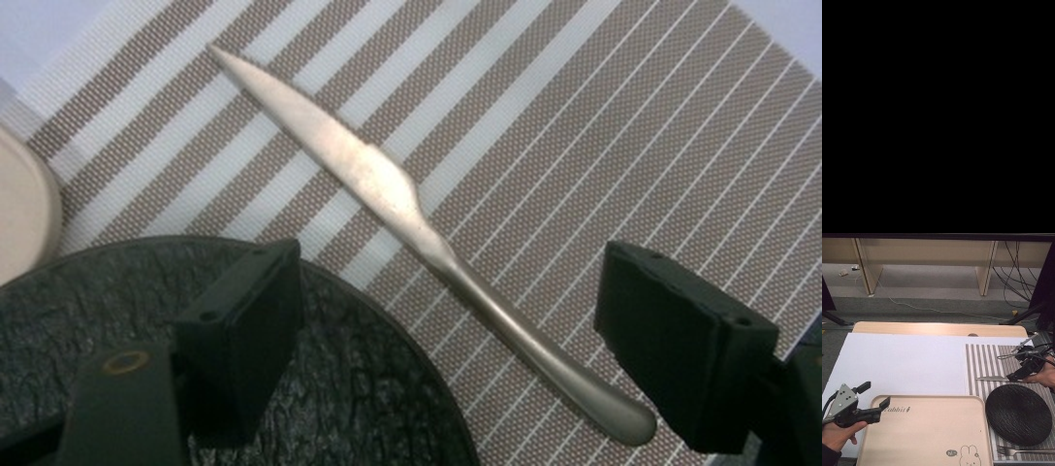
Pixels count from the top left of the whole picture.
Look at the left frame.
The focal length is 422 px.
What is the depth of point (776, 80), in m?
0.185
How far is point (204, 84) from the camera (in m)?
0.171
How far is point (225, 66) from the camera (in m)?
0.171
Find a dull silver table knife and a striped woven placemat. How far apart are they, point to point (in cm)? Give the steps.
Dull silver table knife: pixel (427, 241), depth ≈ 16.8 cm
Striped woven placemat: pixel (623, 127), depth ≈ 18.0 cm
Gap across the image ≈ 9.8 cm
Depth gap = 18.0 - 16.8 = 1.2 cm
Straight-line distance = sqrt(gap across the image^2 + depth gap^2) = sqrt(9.8^2 + 1.2^2) = 9.9 cm
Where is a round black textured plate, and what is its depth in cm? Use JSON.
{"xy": [348, 373], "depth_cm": 14.8}
